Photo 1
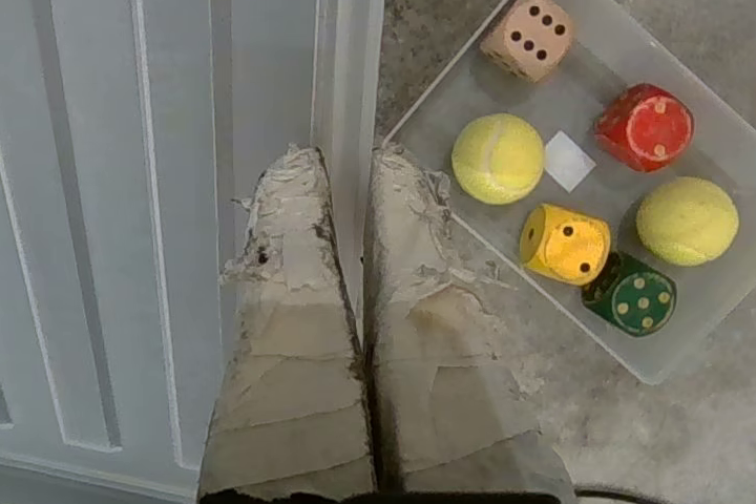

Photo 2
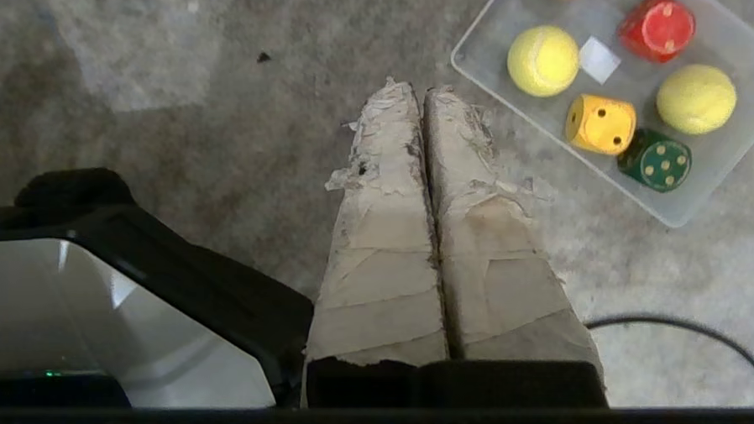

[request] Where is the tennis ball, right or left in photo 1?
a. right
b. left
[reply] a.
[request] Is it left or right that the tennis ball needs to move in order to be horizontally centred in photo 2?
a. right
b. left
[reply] b.
